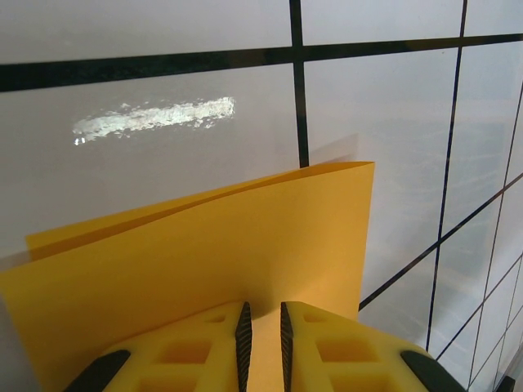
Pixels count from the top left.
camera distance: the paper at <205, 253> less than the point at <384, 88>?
yes

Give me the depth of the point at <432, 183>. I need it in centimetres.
approx. 15.4 cm

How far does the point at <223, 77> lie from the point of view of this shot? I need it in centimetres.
approx. 7.3 cm

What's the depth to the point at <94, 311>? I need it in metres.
approx. 0.065 m

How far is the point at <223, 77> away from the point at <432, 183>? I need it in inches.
approx. 4.9 in

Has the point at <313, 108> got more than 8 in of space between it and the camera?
no

